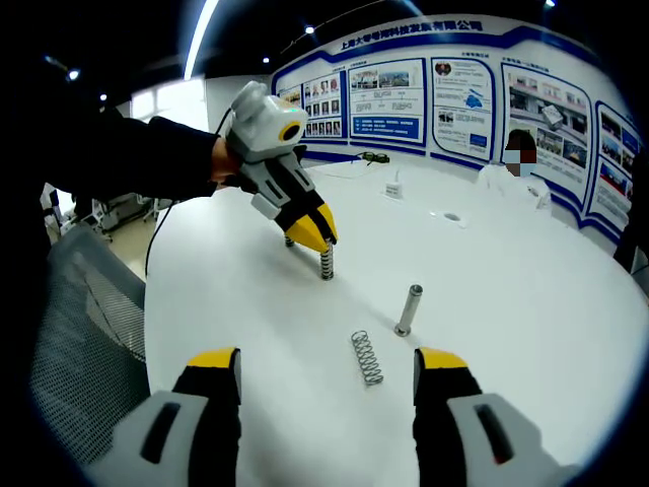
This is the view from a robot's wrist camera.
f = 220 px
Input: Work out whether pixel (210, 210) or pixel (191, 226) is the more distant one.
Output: pixel (210, 210)
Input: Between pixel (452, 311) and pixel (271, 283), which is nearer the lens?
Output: pixel (452, 311)
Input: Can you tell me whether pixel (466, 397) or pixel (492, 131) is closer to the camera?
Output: pixel (466, 397)
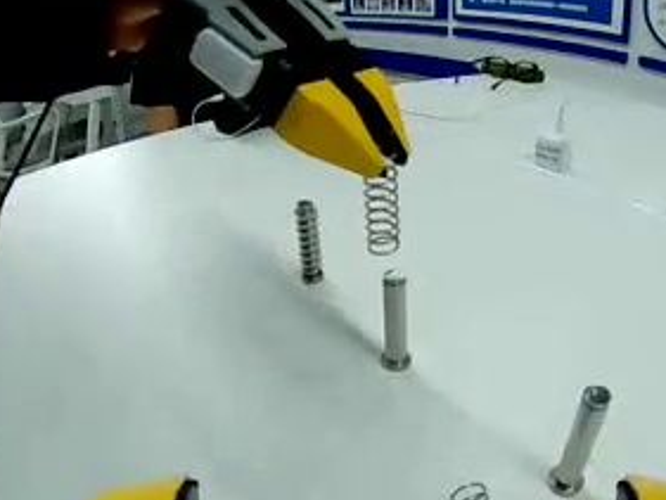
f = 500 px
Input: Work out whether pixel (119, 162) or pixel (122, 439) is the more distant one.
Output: pixel (119, 162)
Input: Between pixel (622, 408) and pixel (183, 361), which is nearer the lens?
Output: pixel (622, 408)
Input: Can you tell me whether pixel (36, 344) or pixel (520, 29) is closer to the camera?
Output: pixel (36, 344)
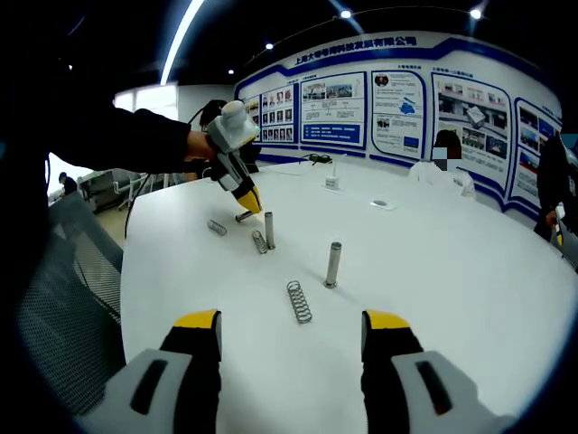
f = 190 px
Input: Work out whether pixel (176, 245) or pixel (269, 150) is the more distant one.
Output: pixel (269, 150)
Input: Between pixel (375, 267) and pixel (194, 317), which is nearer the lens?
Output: pixel (194, 317)
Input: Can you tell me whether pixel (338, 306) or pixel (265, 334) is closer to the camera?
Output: pixel (265, 334)
